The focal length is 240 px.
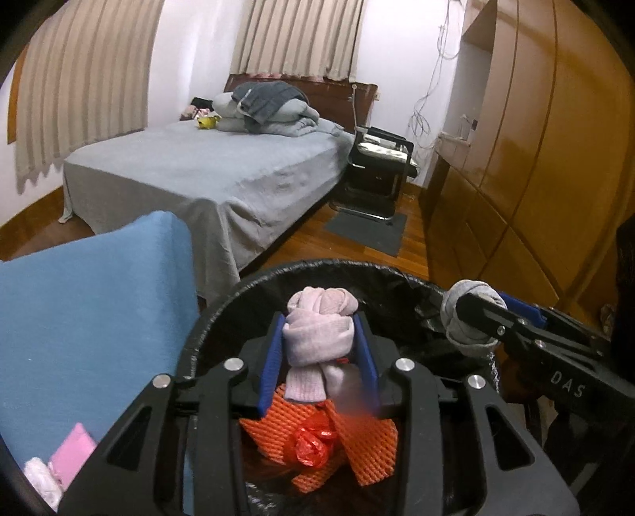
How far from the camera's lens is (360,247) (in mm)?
1384

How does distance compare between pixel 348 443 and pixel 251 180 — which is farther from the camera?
pixel 251 180

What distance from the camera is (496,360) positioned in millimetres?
211

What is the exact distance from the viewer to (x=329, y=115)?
216.2 cm

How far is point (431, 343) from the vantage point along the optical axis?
0.275 metres

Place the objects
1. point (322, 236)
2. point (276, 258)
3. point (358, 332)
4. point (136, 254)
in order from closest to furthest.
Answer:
1. point (358, 332)
2. point (136, 254)
3. point (276, 258)
4. point (322, 236)

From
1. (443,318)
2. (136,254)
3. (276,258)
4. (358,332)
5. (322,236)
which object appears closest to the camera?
(358,332)

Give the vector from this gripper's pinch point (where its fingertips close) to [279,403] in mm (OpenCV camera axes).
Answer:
(-47, 132, 117)

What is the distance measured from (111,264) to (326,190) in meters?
1.428

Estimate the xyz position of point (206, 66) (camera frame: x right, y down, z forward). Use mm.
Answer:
(-1483, -2558, 2190)

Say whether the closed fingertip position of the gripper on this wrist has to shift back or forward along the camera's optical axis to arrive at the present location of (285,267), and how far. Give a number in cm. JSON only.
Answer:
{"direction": "forward", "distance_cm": 16.6}

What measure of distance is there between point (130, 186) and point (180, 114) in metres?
2.496

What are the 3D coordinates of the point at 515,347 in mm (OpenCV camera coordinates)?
(99, 44, 88)

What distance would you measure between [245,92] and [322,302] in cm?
177.0

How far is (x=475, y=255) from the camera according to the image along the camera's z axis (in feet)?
2.551

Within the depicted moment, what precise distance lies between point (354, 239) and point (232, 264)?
883 mm

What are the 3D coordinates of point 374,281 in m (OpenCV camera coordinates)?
(0.075, 0.028, 0.328)

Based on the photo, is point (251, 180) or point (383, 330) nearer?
point (383, 330)

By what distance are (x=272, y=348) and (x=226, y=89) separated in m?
3.258

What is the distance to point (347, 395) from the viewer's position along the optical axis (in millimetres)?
90

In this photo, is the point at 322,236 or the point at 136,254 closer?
the point at 136,254

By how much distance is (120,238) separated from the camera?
11.91 inches

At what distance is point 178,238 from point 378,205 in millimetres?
1707

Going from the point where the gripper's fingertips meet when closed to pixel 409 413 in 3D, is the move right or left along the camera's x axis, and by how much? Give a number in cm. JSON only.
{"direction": "right", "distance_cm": 2.5}

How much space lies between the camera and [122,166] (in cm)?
74.5

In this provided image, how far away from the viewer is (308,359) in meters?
0.095

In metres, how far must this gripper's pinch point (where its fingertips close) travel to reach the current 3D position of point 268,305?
0.159
